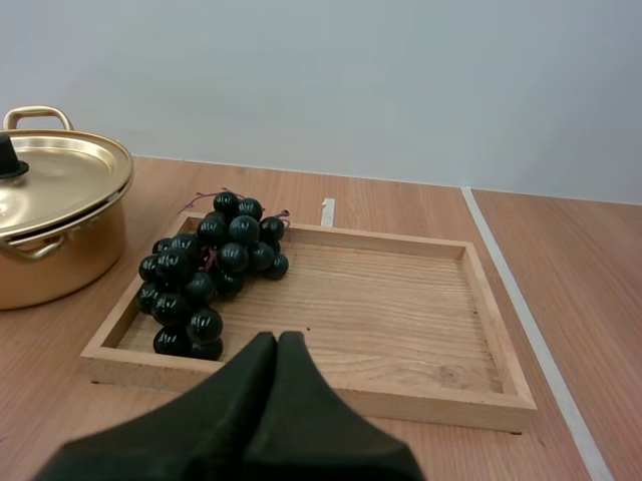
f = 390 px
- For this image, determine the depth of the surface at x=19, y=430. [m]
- The surface at x=19, y=430 sits about 0.21 m away.
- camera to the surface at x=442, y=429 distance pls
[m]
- 0.23 m or so.
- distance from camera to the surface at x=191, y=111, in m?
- The camera is 0.45 m from the surface at x=191, y=111.
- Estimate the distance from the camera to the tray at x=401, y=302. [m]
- Roughly 0.30 m.
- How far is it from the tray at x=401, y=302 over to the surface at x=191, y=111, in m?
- About 0.33 m, straight-line.
